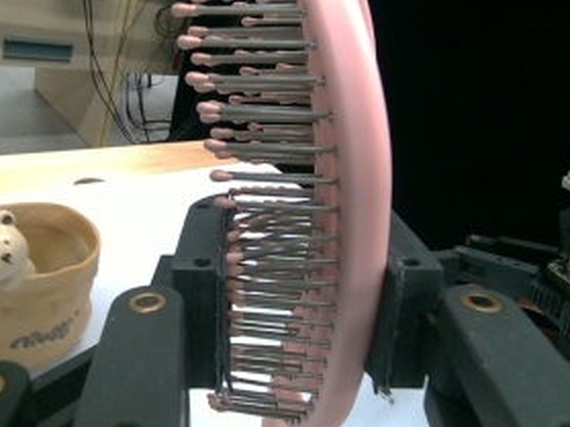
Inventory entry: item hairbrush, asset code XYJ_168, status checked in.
Looking at this photo, what's the depth of the point at (82, 78) (cm)? Use a full sentence.
Answer:
The camera depth at the point at (82, 78) is 161.9 cm.
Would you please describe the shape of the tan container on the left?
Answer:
It is a rounded, cup-like container with an open top.
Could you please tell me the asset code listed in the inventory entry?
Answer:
The asset code listed is XYJ_168.
How long would a straight line from the point at (60, 158) to the hairbrush at (338, 195) be (cm)? Use a full sentence.
Answer:
Taking depth into account, the point at (60, 158) and the hairbrush at (338, 195) are 48.2 cm apart.
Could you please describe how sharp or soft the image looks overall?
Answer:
The image looks somewhat soft and low in resolution, though the main shapes are still clear.
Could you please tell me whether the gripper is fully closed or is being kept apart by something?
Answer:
Kept apart by a held object.
